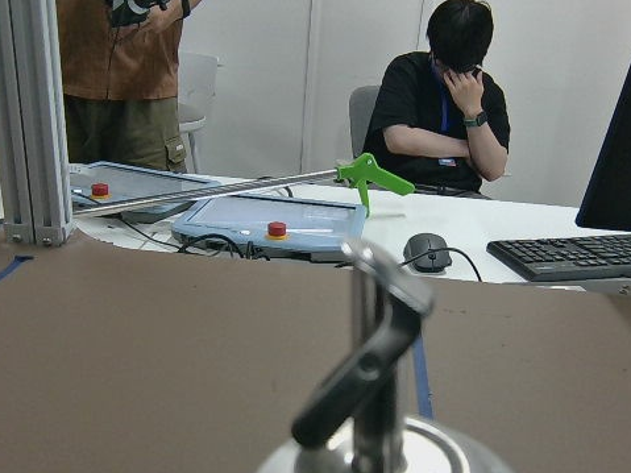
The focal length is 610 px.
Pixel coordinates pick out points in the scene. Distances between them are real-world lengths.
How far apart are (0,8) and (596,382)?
2.021ft

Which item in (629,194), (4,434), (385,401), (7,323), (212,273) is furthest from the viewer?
(629,194)

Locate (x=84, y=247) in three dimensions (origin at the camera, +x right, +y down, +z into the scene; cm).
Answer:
(-24.9, 1.2, 66.2)

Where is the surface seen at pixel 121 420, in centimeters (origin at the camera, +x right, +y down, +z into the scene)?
(-12.8, 12.2, 40.0)

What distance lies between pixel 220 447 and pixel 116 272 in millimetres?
290

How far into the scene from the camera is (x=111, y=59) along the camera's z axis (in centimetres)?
157.1

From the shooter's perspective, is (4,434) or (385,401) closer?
(385,401)

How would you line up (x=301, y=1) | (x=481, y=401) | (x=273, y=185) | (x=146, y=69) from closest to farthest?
(x=481, y=401), (x=273, y=185), (x=146, y=69), (x=301, y=1)

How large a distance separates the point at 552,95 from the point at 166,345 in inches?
90.36

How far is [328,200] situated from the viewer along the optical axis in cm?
116.2

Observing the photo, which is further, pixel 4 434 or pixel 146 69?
pixel 146 69

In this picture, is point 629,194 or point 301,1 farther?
point 301,1

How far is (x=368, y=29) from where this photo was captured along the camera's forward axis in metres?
2.397

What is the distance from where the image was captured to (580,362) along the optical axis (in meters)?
0.509

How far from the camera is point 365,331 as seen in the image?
19.3cm

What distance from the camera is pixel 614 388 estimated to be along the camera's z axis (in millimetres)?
478

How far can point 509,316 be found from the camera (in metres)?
0.582

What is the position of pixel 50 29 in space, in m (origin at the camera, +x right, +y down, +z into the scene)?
(-0.249, -0.195, 0.585)

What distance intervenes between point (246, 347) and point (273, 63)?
2.127 m

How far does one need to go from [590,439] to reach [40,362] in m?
0.402

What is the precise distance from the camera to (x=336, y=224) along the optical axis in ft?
3.359

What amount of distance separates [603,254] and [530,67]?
5.245 feet

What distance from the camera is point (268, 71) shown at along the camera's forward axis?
248.6cm
